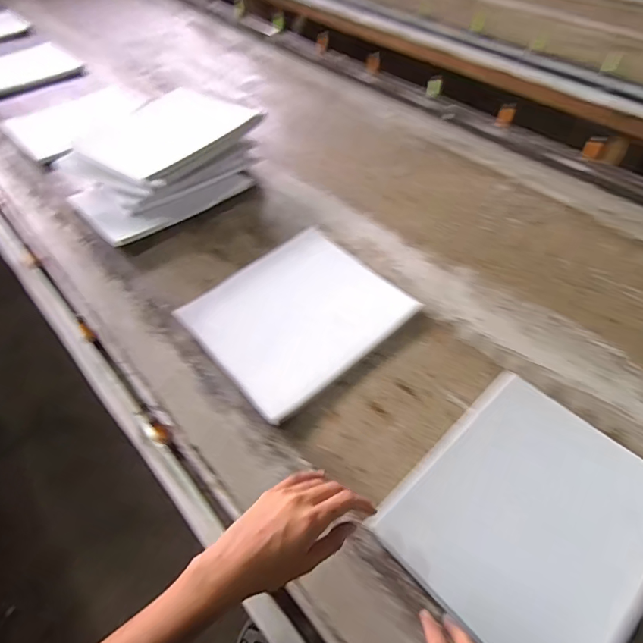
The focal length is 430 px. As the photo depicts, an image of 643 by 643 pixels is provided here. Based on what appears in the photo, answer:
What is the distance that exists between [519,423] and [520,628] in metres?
0.209

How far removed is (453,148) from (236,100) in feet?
1.761

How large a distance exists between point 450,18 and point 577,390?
4.370 feet

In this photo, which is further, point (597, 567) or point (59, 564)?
point (59, 564)

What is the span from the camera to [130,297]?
0.659m

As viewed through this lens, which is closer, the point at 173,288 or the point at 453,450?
the point at 453,450

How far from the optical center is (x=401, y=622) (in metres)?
0.409

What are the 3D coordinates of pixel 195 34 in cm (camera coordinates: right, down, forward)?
(-38.6, -87.4, 132.8)

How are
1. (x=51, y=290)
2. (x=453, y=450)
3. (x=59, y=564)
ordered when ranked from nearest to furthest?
(x=453, y=450)
(x=51, y=290)
(x=59, y=564)

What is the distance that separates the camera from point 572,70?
3.548 ft

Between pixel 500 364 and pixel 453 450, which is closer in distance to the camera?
pixel 453 450

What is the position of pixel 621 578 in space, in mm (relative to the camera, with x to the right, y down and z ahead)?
(285, 245, 412)

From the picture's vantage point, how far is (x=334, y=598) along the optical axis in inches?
16.71

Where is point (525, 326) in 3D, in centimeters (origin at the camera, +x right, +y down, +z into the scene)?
(29.2, 0.8, 62.4)

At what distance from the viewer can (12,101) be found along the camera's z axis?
1.045 metres

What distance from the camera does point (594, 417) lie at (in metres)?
0.536

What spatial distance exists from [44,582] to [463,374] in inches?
42.61

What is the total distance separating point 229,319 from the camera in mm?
606

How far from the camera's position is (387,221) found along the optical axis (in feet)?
2.606

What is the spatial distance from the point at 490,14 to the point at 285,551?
164.8cm

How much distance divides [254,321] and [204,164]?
0.330 m

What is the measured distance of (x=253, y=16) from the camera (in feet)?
4.413

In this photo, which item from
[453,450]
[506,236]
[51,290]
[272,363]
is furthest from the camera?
[506,236]
